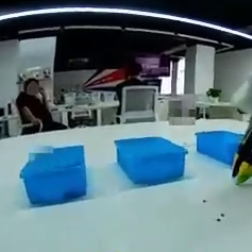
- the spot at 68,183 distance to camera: 361 millimeters
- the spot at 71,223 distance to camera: 287 millimeters
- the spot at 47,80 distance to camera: 3943 millimeters
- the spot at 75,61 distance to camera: 4894 millimeters
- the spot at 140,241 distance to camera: 236 millimeters
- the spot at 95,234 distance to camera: 259 millimeters
